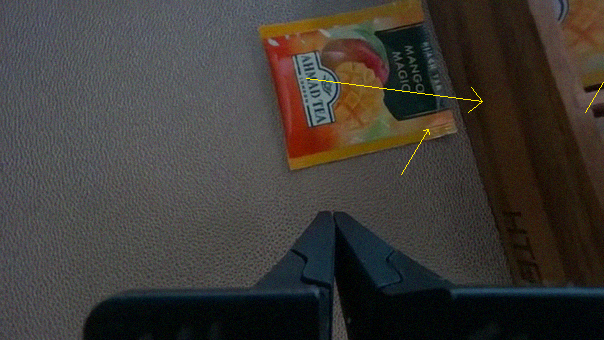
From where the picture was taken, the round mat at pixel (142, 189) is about 5.1 inches away.
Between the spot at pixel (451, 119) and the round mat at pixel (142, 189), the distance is 5.6 inches.
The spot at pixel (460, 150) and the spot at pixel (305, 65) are 3.2 inches apart.
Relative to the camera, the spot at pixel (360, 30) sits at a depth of 5.7 inches.
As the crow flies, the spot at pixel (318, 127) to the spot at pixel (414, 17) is 2.9 inches.
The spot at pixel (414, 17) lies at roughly 5.8 inches from the camera.
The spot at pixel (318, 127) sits 5.4 inches from the camera.
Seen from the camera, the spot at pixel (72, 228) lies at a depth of 5.0 inches.
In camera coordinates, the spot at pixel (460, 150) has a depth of 5.6 inches.
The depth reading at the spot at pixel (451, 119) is 5.6 inches.
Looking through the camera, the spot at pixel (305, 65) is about 5.6 inches away.
